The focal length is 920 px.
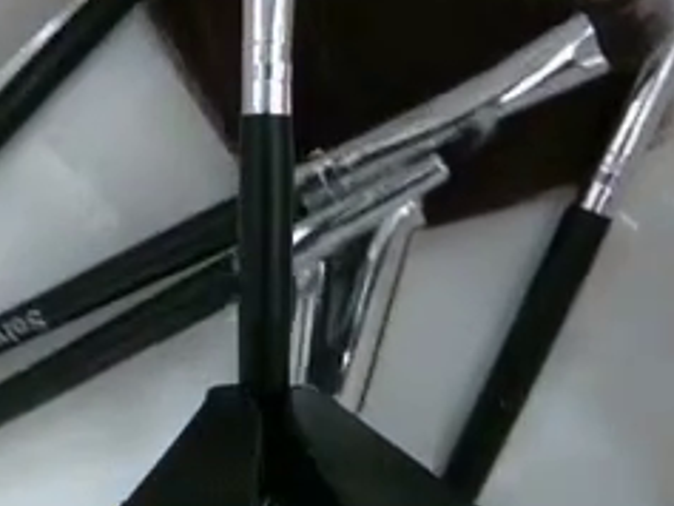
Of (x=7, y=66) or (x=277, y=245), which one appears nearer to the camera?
(x=277, y=245)

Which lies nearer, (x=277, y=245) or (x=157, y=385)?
(x=277, y=245)

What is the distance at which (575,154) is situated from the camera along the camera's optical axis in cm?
13.1

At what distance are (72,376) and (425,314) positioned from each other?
54mm

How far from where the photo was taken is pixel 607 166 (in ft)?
0.427

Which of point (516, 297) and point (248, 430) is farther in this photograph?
point (516, 297)

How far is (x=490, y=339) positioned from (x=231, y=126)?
0.156ft

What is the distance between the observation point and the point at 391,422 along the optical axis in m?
0.138

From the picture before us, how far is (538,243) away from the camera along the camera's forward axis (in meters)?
0.134

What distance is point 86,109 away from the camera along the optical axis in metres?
0.135

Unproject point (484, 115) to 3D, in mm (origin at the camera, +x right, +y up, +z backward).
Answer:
(18, 17, -123)

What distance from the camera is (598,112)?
13.0 cm

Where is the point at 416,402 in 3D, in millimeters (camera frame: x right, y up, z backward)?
(11, -22, -137)

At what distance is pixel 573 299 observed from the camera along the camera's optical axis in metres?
0.133

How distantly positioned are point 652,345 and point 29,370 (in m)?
0.091

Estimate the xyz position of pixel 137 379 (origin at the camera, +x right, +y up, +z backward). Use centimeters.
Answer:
(-3.1, -1.9, -14.0)

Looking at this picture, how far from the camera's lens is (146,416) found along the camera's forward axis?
14.0 centimetres

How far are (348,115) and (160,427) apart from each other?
55 mm

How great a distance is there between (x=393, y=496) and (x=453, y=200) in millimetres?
61

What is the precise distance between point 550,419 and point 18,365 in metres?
0.080

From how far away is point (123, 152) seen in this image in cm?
13.6
